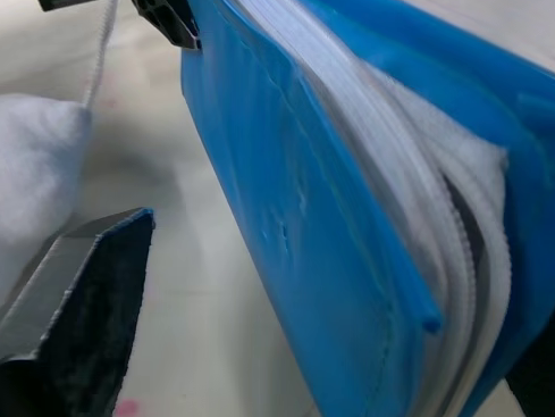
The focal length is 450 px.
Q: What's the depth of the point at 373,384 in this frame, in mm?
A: 72 millimeters
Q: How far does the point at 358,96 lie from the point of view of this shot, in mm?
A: 71 millimeters
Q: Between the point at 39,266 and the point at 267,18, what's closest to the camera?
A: the point at 39,266
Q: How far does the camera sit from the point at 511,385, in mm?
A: 78 millimeters
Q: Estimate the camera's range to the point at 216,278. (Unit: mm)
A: 158 millimeters
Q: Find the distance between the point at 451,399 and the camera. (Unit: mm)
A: 70 millimeters
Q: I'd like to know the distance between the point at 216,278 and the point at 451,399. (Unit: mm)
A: 101 millimeters
